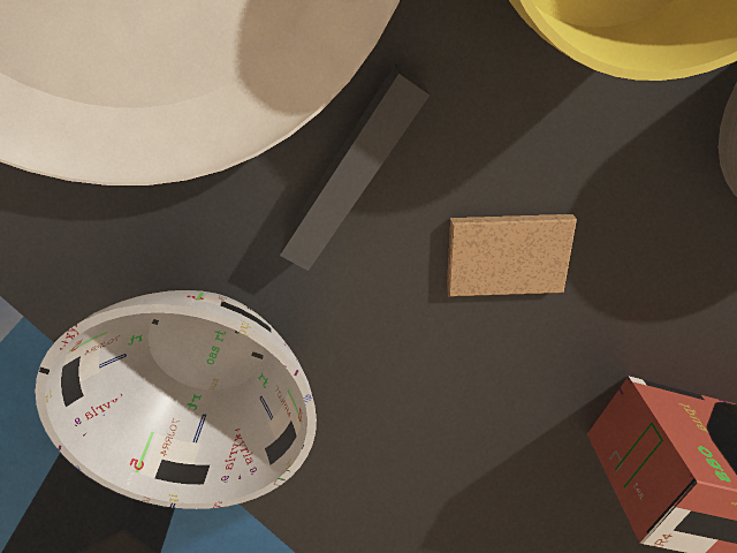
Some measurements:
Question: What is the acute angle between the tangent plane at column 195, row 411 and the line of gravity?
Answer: roughly 33°

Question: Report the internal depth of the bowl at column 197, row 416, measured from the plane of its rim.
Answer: roughly 5.3 centimeters

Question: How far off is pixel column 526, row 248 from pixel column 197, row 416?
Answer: roughly 19.5 centimeters

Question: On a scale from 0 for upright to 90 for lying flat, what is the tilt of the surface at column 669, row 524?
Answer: roughly 89°

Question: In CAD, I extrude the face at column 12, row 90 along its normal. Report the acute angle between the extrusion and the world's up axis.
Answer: roughly 20°

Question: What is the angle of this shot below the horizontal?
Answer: roughly 60°

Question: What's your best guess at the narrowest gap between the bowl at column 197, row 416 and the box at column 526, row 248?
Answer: roughly 8.1 centimeters

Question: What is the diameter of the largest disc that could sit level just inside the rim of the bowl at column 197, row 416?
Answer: roughly 11.5 centimeters

